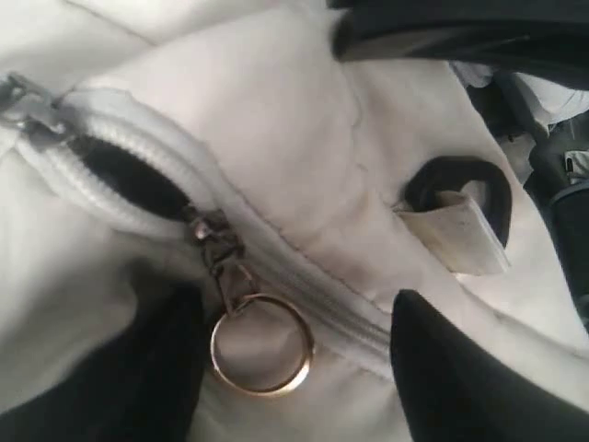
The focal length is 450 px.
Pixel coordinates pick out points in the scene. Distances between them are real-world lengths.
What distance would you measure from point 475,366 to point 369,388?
1.99 inches

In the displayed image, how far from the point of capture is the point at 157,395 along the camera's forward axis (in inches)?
3.52

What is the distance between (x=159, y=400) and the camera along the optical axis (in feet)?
0.297

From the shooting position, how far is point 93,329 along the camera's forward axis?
0.097 metres

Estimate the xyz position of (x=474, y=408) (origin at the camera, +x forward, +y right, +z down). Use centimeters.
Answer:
(7.7, 3.0, 3.5)

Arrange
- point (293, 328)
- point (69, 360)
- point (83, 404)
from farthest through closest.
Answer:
point (293, 328) → point (69, 360) → point (83, 404)

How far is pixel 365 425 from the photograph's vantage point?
0.403 ft

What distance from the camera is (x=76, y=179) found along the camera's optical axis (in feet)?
0.294

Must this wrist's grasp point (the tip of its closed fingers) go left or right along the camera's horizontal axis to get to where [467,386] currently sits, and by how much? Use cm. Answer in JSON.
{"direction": "right", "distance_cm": 2.9}

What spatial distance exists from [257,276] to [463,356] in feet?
0.177

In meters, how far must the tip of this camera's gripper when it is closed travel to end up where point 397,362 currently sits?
0.028

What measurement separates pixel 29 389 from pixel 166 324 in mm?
29

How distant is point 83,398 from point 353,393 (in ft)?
0.251

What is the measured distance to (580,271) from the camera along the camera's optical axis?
0.331 meters

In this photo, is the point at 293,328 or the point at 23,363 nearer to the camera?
the point at 23,363

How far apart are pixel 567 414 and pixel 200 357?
0.246 ft

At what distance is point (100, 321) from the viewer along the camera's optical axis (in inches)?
3.88

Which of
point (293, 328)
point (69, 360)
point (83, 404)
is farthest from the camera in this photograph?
point (293, 328)

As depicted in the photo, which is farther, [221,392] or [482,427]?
[221,392]

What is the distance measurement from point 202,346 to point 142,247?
2.8cm

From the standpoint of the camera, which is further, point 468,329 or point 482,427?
point 468,329

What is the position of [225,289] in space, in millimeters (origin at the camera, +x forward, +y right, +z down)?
(113, -17, 22)

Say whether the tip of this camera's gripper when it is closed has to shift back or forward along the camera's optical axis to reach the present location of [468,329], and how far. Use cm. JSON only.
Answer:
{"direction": "forward", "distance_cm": 3.8}

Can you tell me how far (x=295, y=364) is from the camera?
0.129m

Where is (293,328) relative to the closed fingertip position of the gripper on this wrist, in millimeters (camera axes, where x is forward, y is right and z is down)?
(13, -2, 5)

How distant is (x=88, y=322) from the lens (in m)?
0.097

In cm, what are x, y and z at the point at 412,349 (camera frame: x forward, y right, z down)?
(10.7, 2.8, 3.5)
